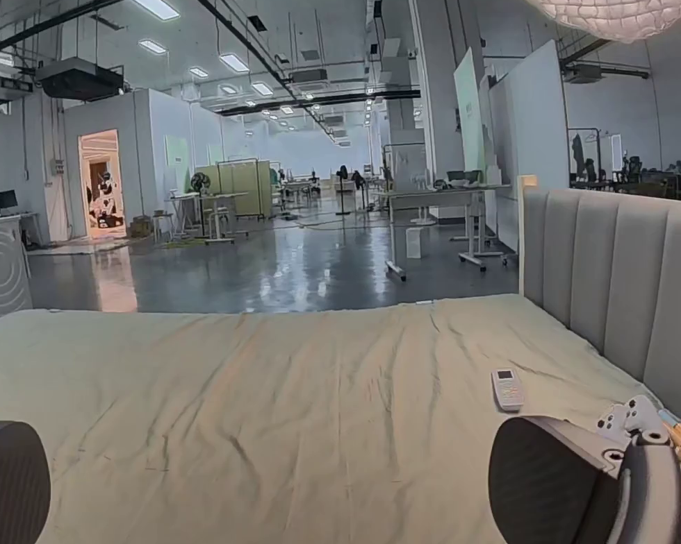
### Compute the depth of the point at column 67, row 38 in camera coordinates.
5.582 meters or so.

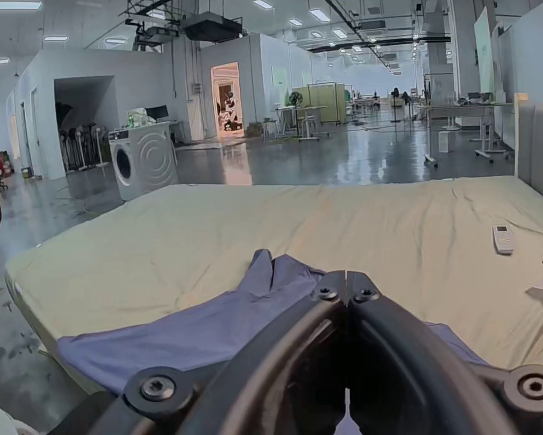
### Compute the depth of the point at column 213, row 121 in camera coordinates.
8.056 meters or so.

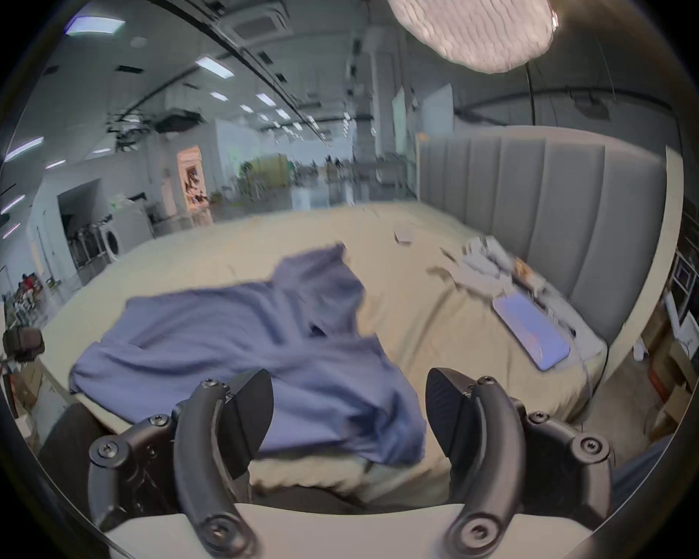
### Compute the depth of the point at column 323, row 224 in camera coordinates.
0.797 meters or so.

